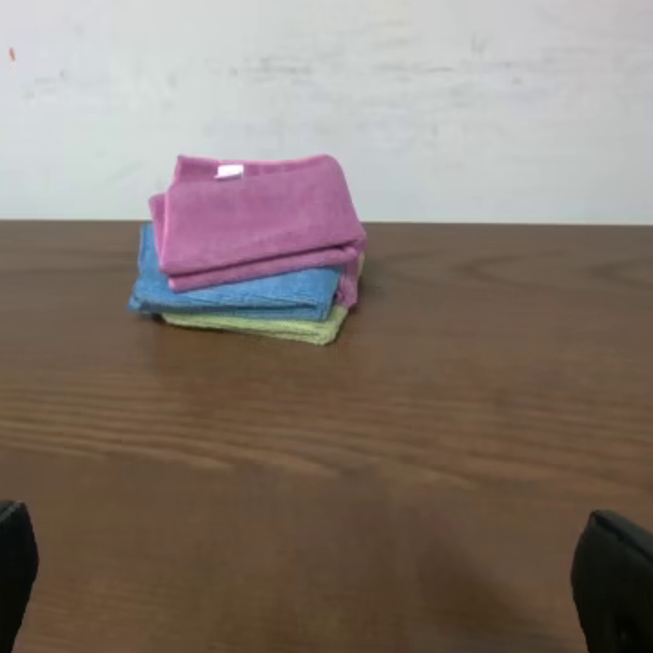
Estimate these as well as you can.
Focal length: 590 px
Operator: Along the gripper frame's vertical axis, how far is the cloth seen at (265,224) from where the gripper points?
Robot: 4.5 cm down
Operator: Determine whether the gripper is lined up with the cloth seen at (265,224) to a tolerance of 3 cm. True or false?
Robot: false
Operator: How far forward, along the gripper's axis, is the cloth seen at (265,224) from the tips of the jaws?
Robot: 33.5 cm
